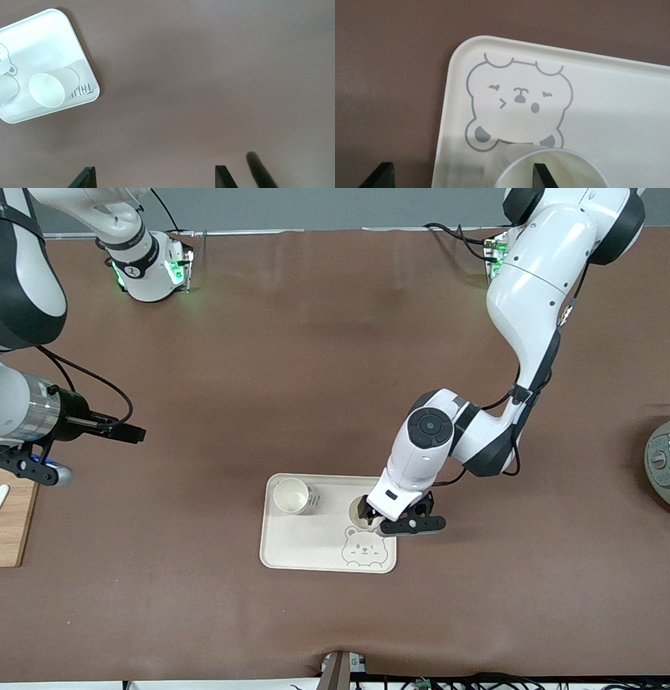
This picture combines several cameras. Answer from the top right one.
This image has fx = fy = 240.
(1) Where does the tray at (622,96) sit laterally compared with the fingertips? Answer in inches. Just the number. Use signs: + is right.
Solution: +6.1
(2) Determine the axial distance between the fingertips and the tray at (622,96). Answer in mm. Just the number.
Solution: 76
